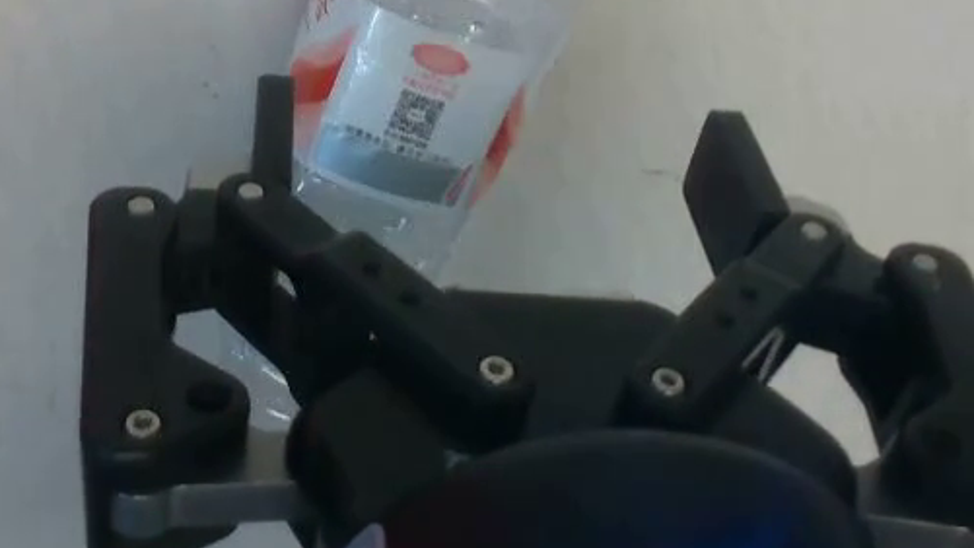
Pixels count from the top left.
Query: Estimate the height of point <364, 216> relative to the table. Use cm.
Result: 6.4 cm.
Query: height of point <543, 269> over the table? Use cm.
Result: 0.0 cm.
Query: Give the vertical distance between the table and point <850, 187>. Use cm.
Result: 0.0 cm.
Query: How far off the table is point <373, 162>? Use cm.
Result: 6.3 cm.
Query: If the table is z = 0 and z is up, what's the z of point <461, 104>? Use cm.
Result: 6.3 cm.
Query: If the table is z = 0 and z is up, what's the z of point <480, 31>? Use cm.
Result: 6.1 cm.
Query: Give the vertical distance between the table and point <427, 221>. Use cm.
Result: 6.4 cm.
